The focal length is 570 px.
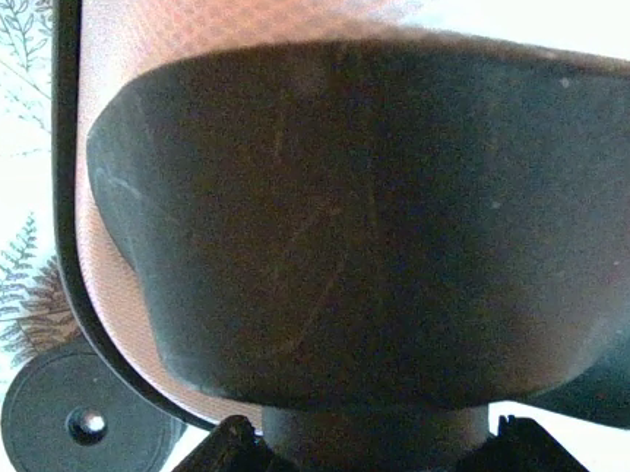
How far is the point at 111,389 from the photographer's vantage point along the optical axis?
0.711ft

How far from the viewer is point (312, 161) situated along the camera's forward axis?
53mm

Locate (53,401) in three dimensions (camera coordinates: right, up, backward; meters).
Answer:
(-0.095, -0.061, -0.216)

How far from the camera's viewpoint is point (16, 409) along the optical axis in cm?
21.4

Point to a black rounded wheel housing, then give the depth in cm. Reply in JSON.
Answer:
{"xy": [440, 237], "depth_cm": 5.4}

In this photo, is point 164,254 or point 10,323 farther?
point 10,323

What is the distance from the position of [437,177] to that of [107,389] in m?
0.196

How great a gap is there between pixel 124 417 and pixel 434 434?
18.3 cm

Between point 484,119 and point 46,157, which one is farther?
point 46,157

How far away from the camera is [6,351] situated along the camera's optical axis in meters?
0.228

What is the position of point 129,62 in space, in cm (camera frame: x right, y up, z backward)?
(-2.1, 2.0, -6.8)

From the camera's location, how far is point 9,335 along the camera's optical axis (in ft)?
0.747

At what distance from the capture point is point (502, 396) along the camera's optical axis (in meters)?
0.060

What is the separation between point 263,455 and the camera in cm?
8.2

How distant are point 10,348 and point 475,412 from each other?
0.210 metres

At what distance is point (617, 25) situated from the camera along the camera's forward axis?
58 mm
